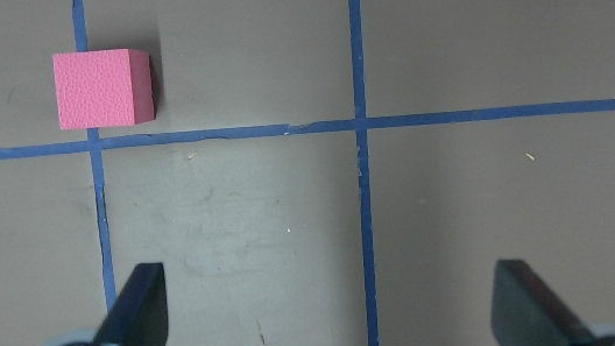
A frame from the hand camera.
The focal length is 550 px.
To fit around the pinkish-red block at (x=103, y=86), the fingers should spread 2.9in.
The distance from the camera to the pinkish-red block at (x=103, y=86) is 16.7in.
